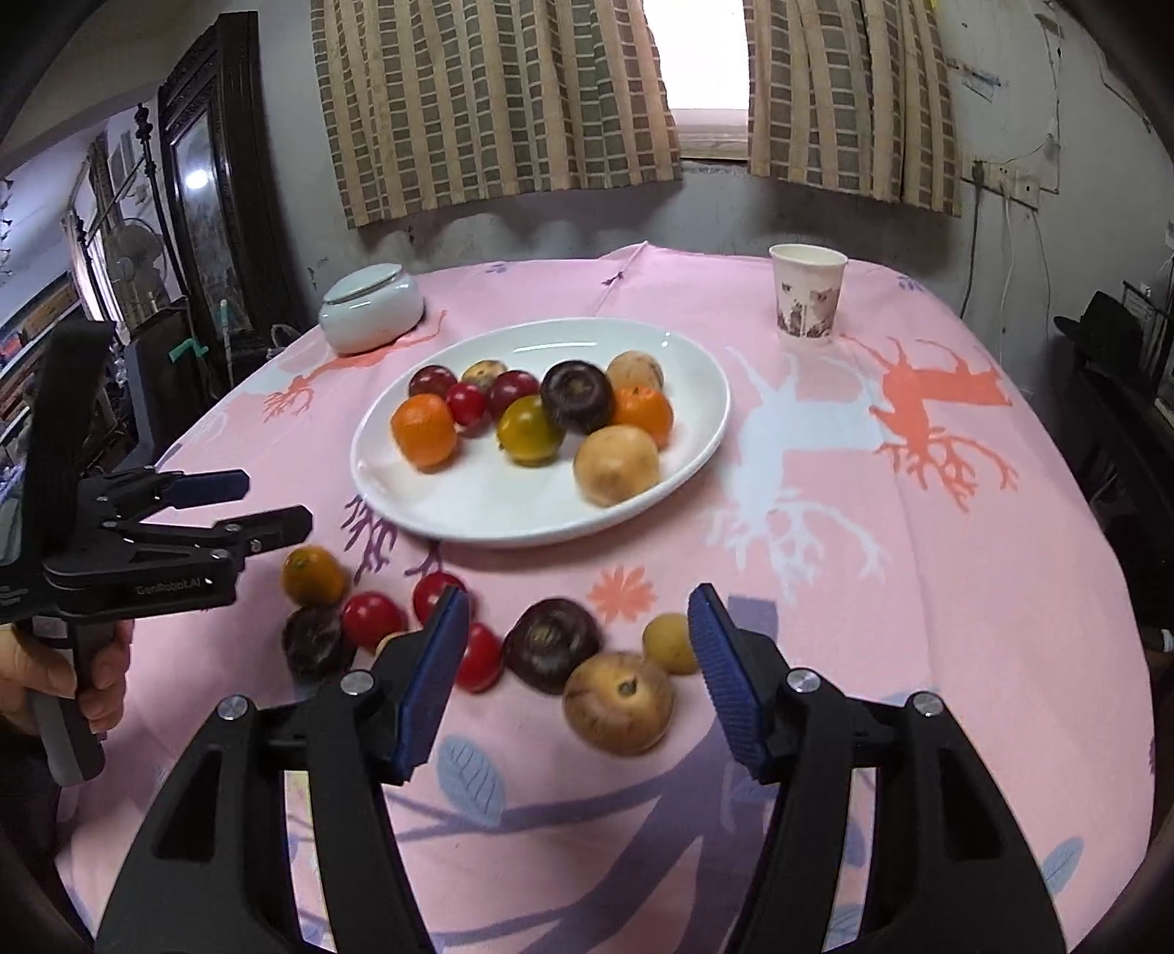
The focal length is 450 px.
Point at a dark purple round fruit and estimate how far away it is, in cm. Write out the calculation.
Position in the image: (577, 389)
Endpoints: (577, 360), (577, 433)
Apparent size = 433 - 360 = 73 px
Actual size ~ 4.2 cm
Distance = focal length * actual size / apparent size = 450 * 4.2 / 73 = 25.9 cm
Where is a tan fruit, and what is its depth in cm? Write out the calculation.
Position in the image: (617, 461)
Endpoints: (576, 481), (655, 446)
Apparent size = sqrt((655 - 576)**2 + (481 - 446)**2) = 86 px
Actual size ~ 4.4 cm
Distance = focal length * actual size / apparent size = 450 * 4.4 / 86 = 23.0 cm
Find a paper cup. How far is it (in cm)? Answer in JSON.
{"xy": [808, 273], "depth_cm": 30.5}
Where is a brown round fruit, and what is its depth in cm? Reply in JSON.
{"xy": [617, 700], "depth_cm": 14.2}
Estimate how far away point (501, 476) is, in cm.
27.3
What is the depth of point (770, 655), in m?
0.09
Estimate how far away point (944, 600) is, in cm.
15.8
